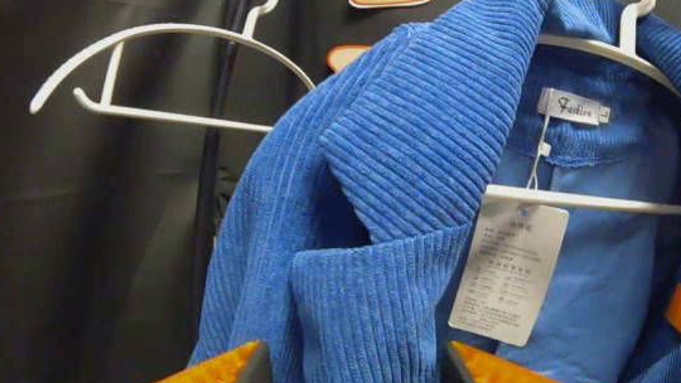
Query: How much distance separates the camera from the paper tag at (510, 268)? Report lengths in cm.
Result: Around 21.8 cm.
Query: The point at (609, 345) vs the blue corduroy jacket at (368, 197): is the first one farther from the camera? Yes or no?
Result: Yes
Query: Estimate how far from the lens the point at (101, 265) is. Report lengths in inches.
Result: The camera is 26.0 in from the point at (101, 265).
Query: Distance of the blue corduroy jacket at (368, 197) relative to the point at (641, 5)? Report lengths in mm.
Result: Best guess: 228 mm.
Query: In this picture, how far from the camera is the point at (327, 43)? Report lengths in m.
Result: The point at (327, 43) sits about 0.784 m away.
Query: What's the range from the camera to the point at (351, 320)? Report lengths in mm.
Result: Somewhere near 131 mm.
